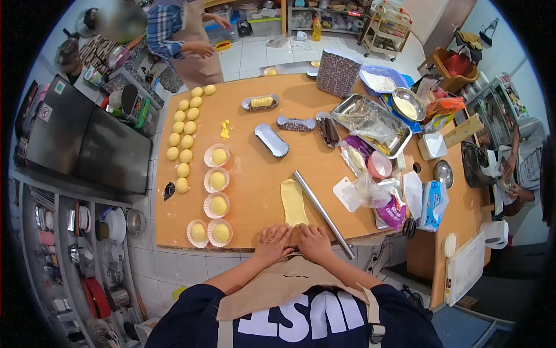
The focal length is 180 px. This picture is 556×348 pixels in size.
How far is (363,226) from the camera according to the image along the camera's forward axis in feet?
1.829

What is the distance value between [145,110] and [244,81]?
4.290 feet

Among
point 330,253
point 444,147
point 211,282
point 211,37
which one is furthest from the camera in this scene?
point 211,37

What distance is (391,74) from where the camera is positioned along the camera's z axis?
65.0 centimetres

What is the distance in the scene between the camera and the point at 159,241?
0.562 metres

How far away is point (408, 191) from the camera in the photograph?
1.874 feet

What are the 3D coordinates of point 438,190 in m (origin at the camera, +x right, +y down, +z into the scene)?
(0.600, 0.037, 0.488)

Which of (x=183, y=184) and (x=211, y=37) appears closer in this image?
(x=183, y=184)

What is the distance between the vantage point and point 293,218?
0.577m

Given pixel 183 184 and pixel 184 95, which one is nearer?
pixel 183 184

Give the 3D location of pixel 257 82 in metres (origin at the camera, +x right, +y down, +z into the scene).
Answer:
(-0.112, -0.444, 0.713)

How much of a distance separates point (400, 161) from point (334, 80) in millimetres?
400

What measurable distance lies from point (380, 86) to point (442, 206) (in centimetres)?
59.0

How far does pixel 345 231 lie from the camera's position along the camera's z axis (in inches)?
22.37

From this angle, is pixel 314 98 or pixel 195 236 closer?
pixel 195 236

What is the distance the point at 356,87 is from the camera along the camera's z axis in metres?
0.679

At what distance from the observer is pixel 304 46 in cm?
168.4

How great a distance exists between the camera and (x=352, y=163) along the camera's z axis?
60.5 cm

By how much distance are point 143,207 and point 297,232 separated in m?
1.522

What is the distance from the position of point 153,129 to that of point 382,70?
206.9cm

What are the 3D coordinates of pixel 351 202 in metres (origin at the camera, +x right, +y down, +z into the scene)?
(0.238, 0.076, 0.574)

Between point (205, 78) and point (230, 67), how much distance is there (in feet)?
3.323

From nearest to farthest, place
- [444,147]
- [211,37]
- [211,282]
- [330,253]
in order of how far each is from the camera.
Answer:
[211,282] < [330,253] < [444,147] < [211,37]
